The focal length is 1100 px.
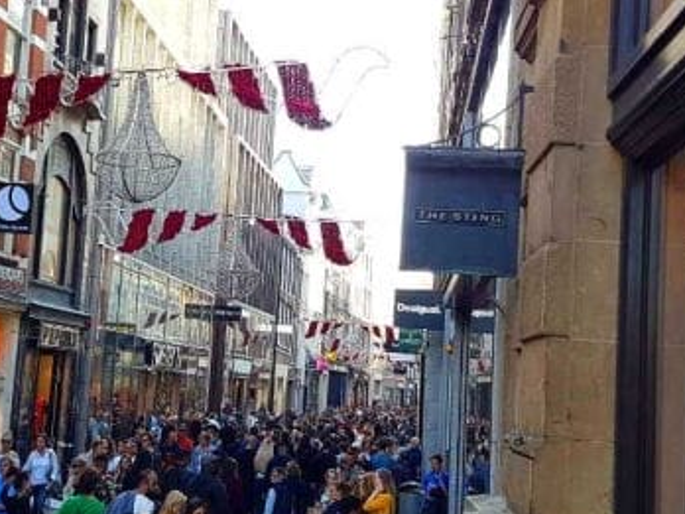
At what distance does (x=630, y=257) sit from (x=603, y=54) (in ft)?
3.82

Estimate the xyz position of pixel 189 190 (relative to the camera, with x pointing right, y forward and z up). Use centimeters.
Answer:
(-555, 3976, 243)

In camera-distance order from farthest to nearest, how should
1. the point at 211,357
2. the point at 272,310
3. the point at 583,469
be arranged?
the point at 272,310 → the point at 211,357 → the point at 583,469

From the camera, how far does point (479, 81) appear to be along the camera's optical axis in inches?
557

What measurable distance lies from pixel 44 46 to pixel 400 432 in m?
18.8

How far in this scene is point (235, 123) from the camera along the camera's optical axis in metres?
50.1

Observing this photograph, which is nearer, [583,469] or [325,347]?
[583,469]

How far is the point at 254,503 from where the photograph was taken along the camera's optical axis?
19317 millimetres

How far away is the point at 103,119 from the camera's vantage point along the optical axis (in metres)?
27.2

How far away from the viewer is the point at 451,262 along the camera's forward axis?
7.10 meters

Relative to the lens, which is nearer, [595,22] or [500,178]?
[595,22]

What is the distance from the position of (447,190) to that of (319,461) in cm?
1364

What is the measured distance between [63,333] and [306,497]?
9834 millimetres

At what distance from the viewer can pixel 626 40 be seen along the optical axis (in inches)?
230

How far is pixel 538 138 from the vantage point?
250 inches

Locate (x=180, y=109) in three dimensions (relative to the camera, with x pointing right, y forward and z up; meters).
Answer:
(-5.62, 37.87, 5.10)

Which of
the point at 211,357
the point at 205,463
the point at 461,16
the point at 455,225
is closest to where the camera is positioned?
the point at 455,225

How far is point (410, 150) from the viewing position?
24.3 ft

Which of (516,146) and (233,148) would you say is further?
(233,148)

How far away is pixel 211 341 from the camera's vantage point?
47362 mm

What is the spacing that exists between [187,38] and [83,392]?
17672 mm

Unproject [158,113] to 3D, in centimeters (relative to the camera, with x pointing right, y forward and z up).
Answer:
(-585, 3472, 456)

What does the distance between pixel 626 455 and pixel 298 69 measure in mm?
8242
